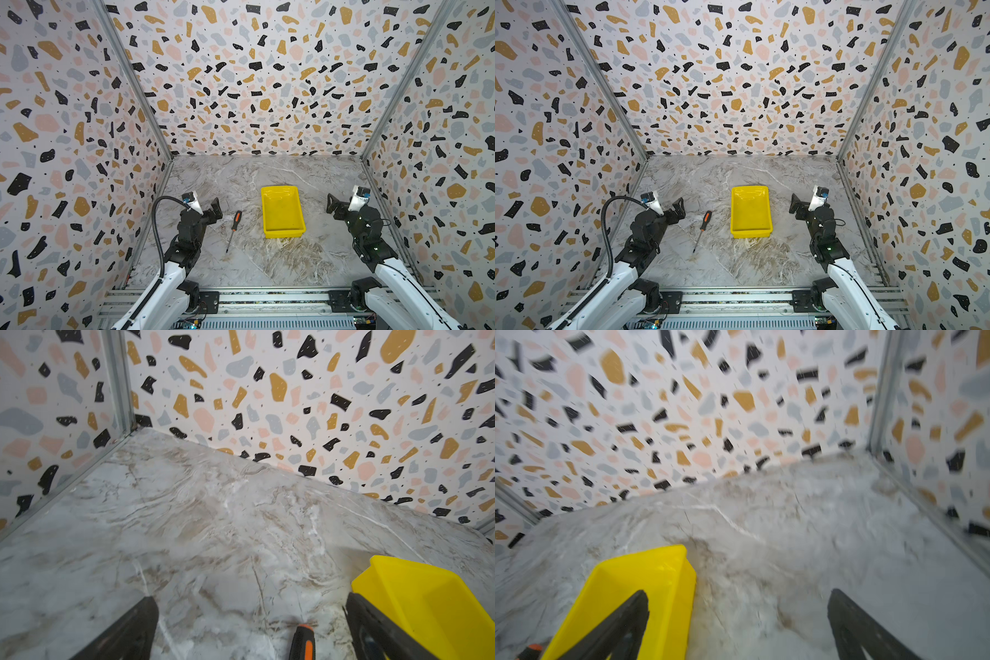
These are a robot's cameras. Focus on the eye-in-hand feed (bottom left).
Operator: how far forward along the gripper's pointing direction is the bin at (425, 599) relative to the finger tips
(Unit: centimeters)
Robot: 17.3 cm
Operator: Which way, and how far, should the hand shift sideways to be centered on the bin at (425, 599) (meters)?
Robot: 0.325 m to the right
